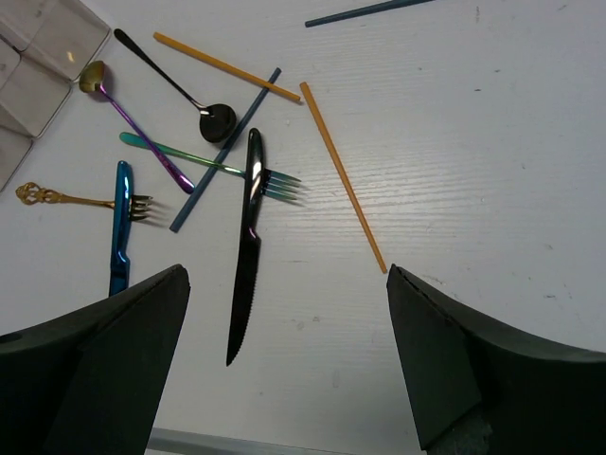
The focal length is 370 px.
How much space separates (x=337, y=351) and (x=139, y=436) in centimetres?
22.3

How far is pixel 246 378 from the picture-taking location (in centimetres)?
32.9

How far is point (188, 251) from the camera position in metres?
0.357

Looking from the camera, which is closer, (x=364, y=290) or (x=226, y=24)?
(x=364, y=290)

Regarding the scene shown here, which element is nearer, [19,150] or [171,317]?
[171,317]

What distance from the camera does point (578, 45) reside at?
292 millimetres

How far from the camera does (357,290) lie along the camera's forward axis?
0.313m

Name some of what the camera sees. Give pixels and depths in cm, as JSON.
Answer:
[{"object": "blue knife", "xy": [120, 227], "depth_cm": 37.4}, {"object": "purple spoon", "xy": [163, 157], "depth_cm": 37.3}, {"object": "green fork", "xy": [217, 168], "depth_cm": 35.8}, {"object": "black knife", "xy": [249, 245], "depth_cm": 33.7}, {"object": "gold fork", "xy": [66, 198], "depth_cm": 40.2}, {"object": "black spoon", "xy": [180, 90], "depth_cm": 37.8}]

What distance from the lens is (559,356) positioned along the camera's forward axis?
61 millimetres

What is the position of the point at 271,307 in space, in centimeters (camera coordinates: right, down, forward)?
(-2.8, 6.6, 33.0)

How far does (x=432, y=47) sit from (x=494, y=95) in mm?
68

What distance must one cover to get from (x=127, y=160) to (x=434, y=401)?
384 mm

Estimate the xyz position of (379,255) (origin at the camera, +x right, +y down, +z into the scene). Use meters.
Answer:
(0.063, 0.019, 0.310)

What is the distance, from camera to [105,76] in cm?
40.9

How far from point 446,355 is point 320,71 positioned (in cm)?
31.3

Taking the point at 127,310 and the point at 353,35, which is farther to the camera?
the point at 353,35

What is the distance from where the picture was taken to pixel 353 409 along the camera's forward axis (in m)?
0.303

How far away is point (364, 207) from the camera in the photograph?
1.048 ft
